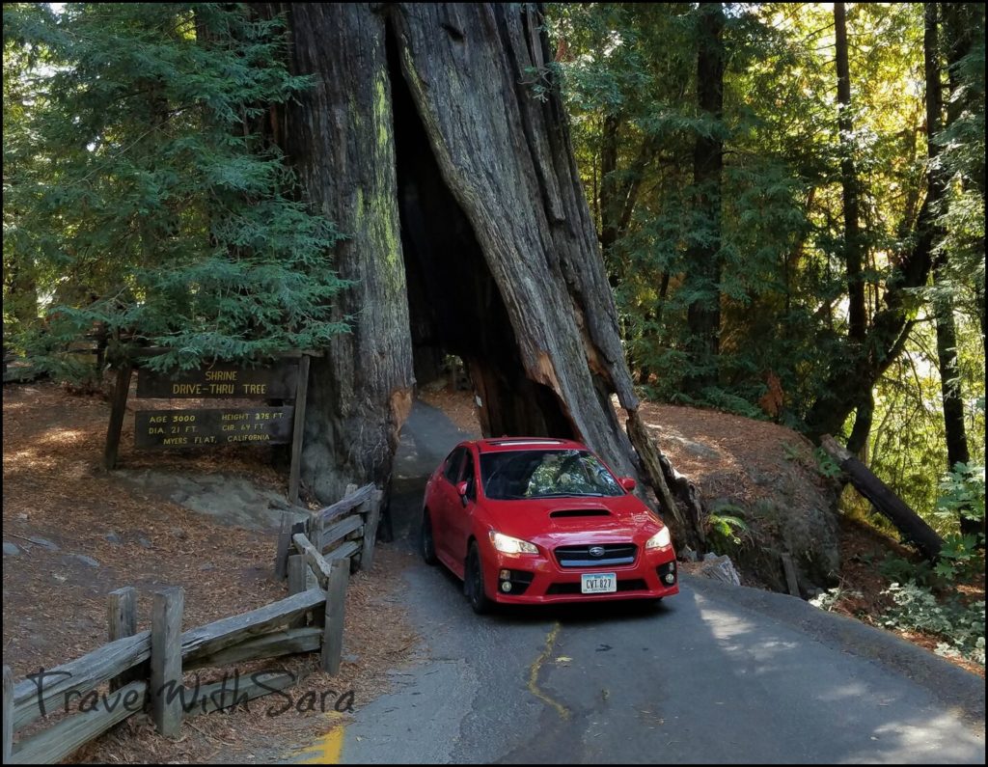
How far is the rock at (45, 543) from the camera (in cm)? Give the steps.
Edges: (30, 537), (59, 549)
Physical span ≈ 31.4 cm
Span in pixels = √((59 − 30)² + (549 − 537)²) = 31 px
Focal length ≈ 860 px
Depth = focal length × physical span ÷ span in pixels = 860 × 31.4 ÷ 31 = 871.1 cm
